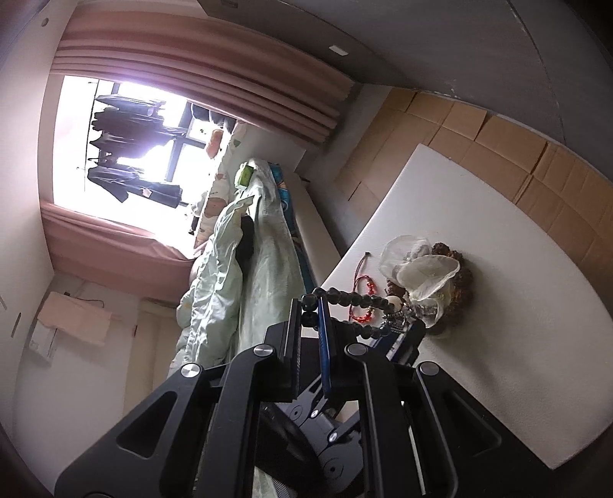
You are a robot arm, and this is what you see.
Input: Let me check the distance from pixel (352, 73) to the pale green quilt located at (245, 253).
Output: Approx. 4 feet.
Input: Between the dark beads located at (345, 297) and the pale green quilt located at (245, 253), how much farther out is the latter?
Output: Approx. 2 feet.
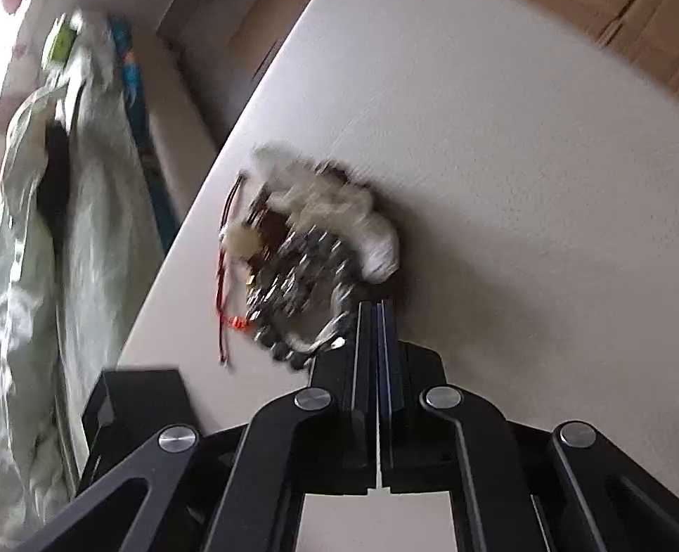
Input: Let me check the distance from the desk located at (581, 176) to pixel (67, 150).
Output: Approx. 3 feet.
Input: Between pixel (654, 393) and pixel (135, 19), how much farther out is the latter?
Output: Approx. 4 feet.
